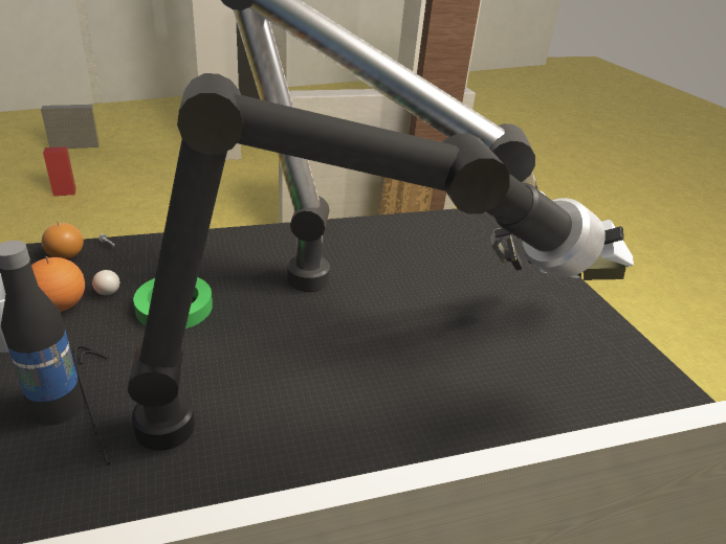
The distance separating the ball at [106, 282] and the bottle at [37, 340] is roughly 27.1 cm.
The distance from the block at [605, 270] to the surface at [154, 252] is 73.3 cm.
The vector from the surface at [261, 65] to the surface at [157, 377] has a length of 42.7 cm.
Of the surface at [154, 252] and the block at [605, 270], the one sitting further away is the surface at [154, 252].
